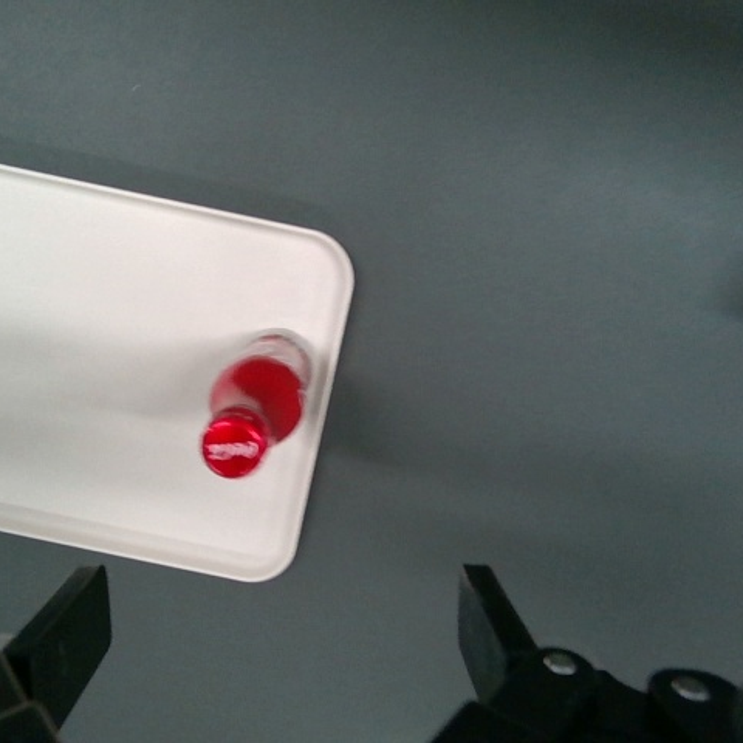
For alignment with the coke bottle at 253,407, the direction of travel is left.
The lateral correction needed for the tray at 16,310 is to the left.
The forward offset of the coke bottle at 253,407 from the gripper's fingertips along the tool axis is 11.7 cm.
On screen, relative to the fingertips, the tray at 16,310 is higher.
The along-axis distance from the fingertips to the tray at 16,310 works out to 28.1 cm.
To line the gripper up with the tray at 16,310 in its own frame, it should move 20.7 cm left and 6.2 cm up.
